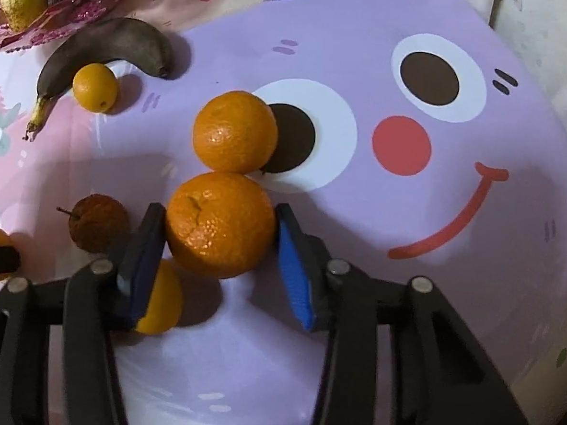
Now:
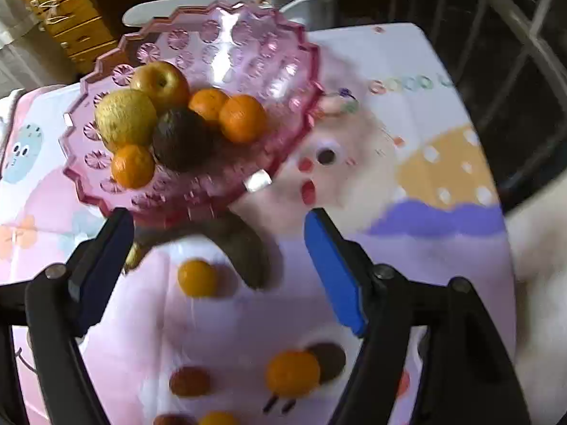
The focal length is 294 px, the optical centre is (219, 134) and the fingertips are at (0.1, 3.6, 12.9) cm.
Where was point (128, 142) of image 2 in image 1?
[25, 4]
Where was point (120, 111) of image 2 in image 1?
out of view
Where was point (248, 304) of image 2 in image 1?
[158, 97]
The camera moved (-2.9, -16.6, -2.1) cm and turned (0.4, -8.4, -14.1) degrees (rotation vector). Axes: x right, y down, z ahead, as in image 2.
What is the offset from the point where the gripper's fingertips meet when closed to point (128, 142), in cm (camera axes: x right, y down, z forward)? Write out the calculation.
Match in image 1: (25, 4)
Lens distortion: too large to triangulate
Depth by eye ≈ 25.8 cm
Right of the camera ≈ -8.2 cm
Down from the camera ≈ 0.7 cm
Offset = (right, down, depth) - fingertips = (-8.2, 0.7, 25.8) - (0.1, 3.6, 12.9) = (-8.3, -2.9, 12.9) cm
Is that point where the fingertips would close? no
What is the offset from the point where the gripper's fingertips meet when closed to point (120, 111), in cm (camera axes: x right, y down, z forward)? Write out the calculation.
Match in image 1: out of view, so can't triangulate
Depth by eye ≈ 25.3 cm
Right of the camera ≈ -8.9 cm
Down from the camera ≈ -2.0 cm
Offset = (right, down, depth) - fingertips = (-8.9, -2.0, 25.3) - (0.1, 3.6, 12.9) = (-9.0, -5.6, 12.4) cm
Is that point where the fingertips would close? no
